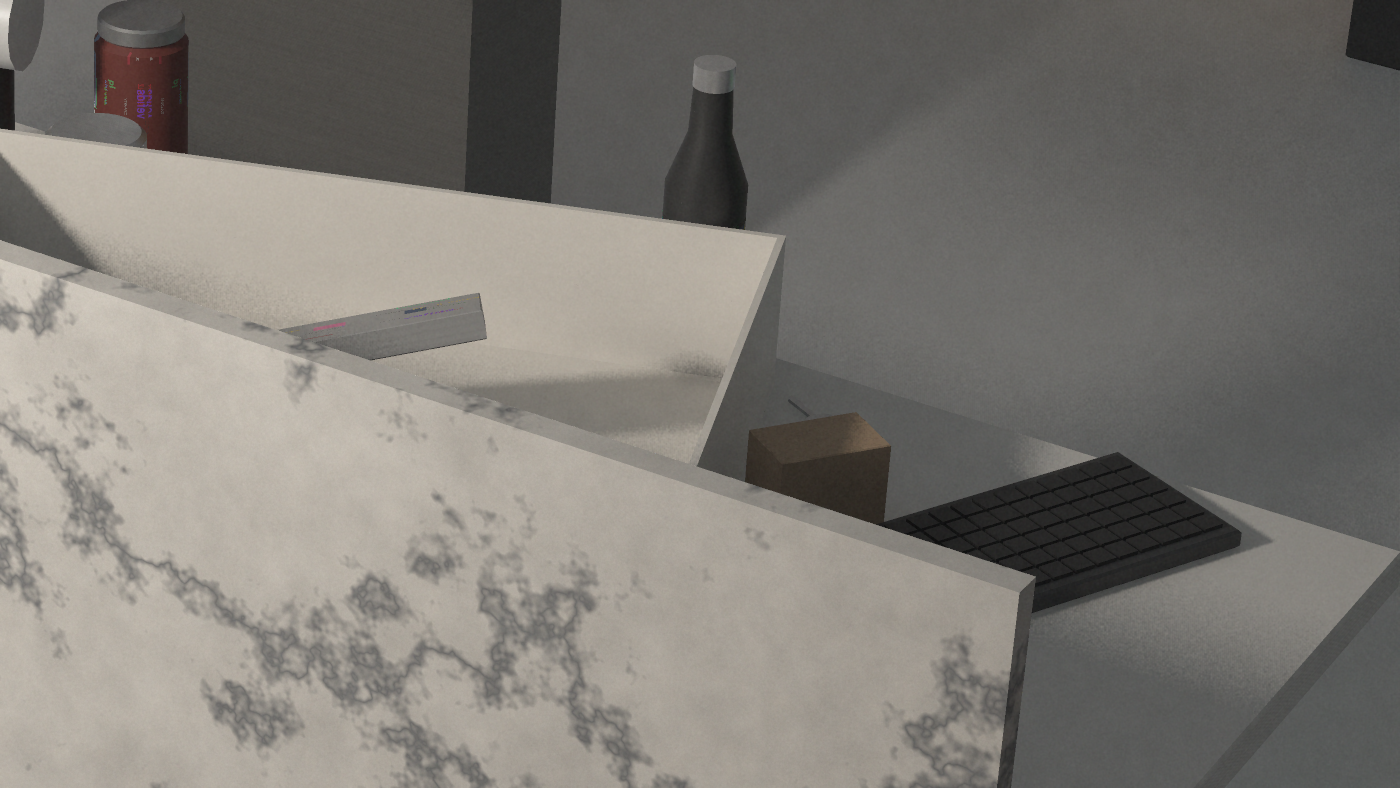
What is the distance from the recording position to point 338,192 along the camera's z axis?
2.99 metres

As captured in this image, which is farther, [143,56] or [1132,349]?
[1132,349]

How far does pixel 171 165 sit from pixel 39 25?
20.6 cm

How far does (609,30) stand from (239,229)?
9.713ft

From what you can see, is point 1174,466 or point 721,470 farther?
point 1174,466

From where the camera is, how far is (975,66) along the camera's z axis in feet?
19.42

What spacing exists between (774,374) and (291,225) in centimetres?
36.5

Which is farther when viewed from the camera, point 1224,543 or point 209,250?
point 209,250

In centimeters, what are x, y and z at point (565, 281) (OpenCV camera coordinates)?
(-9.7, -8.1, 299.3)

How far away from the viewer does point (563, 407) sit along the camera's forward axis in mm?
2949

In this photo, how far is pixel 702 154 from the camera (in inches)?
116.06

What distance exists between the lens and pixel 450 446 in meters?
2.29

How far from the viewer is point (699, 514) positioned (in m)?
2.23

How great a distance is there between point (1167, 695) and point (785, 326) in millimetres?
2507

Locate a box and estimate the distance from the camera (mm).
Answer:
(823, 464), 2771 mm

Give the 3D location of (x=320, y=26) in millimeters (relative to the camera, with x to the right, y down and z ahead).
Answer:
(-423, -409, 4642)

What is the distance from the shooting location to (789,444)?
2.78m

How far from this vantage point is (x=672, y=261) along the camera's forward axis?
116.95 inches
